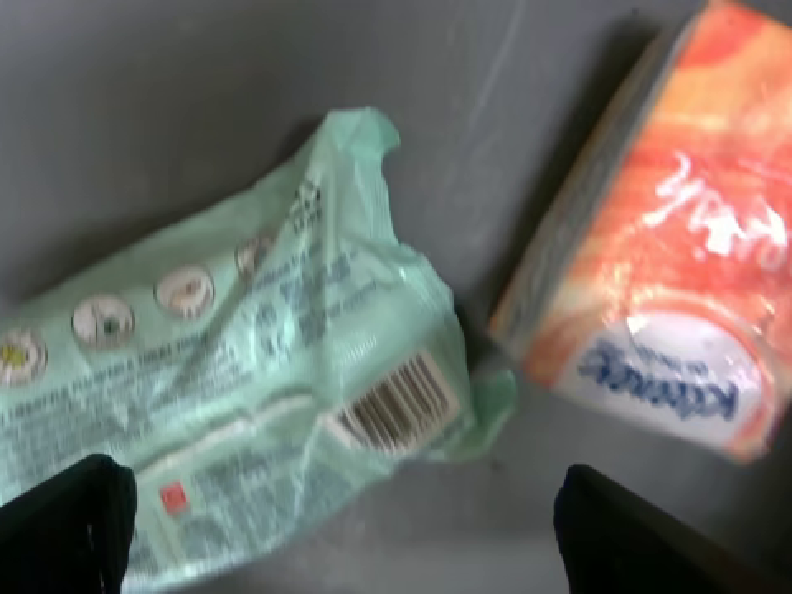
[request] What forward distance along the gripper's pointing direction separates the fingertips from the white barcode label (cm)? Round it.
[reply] Approximately 2 cm.
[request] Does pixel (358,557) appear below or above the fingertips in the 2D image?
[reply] Pixel (358,557) appears below the fingertips in the 2D image.
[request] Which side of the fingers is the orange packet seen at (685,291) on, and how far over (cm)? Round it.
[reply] Roughly 7 cm right for the orange packet seen at (685,291).
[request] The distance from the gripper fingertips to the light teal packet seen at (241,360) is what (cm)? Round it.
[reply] Looks like 3 cm.
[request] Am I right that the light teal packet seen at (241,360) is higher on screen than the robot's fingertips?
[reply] Yes.
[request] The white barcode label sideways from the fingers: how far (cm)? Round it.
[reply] It comes to 1 cm right.
